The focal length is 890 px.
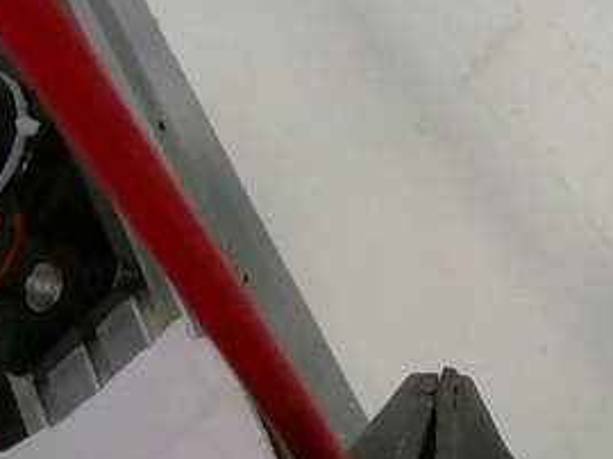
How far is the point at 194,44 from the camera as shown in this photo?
1.228 ft

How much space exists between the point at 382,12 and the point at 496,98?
6.0cm

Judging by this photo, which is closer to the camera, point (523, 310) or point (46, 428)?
point (523, 310)

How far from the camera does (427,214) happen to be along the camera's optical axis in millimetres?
287

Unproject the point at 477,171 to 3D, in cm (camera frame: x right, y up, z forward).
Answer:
(5.4, 1.8, 28.0)

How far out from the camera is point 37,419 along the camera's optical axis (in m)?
0.373

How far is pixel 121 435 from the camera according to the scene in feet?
1.121

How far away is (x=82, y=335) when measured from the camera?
368 millimetres

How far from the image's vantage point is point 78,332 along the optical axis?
36.7 centimetres

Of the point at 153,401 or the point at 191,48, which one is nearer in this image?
the point at 153,401

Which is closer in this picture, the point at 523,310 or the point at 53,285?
the point at 523,310

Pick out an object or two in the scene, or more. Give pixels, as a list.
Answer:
- long thin red cable (89, 105)

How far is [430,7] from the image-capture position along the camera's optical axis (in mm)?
309

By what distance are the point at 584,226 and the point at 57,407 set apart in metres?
0.223

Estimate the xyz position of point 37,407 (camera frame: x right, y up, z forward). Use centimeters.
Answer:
(-10.6, -7.2, 37.4)

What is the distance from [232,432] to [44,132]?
6.16 inches

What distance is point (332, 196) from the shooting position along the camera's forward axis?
313 millimetres

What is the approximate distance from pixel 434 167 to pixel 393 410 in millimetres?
175
